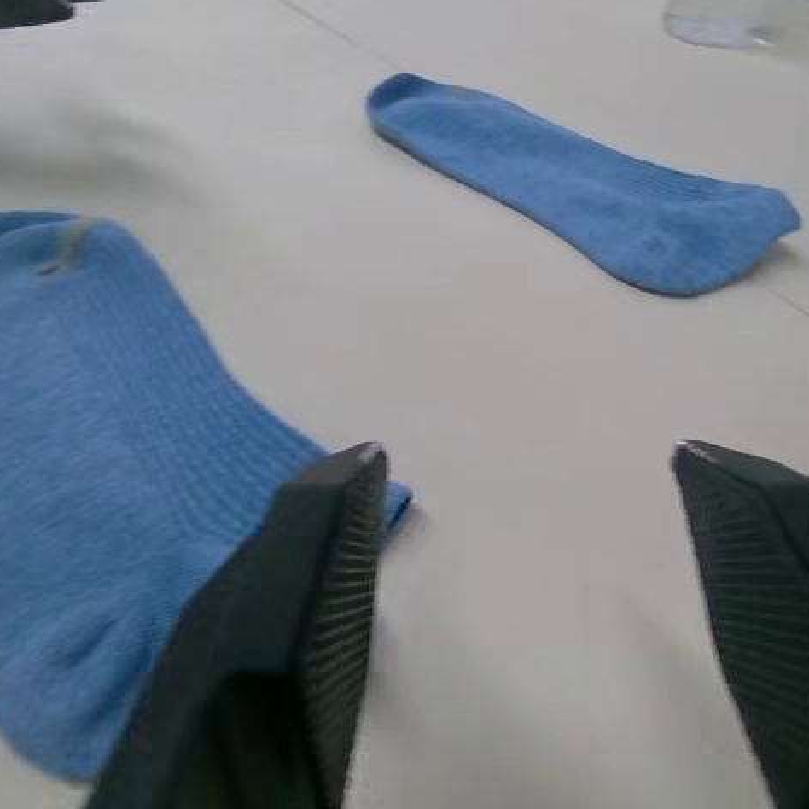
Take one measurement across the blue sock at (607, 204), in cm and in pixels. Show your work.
Real size: about 19.2 cm
Endpoints: (375, 127), (762, 256)
Apparent size = sqrt((762 - 375)^2 + (256 - 127)^2) = 408 px
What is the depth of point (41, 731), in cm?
13.3
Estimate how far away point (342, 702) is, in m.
0.071
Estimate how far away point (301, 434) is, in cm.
19.2
